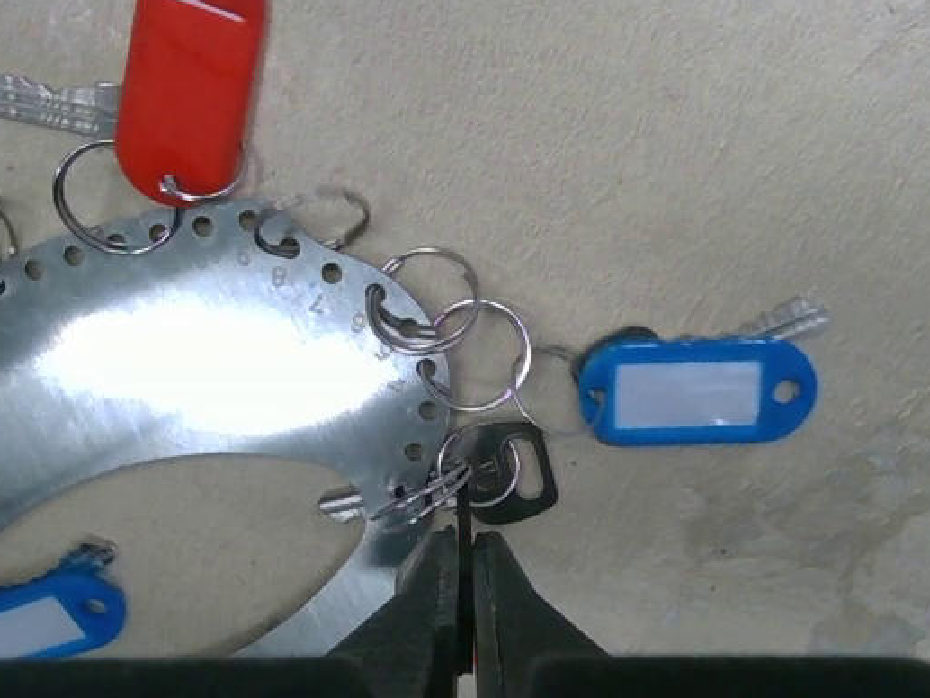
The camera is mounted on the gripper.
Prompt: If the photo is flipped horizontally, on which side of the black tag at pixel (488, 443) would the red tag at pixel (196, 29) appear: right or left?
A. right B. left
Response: A

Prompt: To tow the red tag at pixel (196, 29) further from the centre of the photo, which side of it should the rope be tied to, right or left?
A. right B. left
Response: B

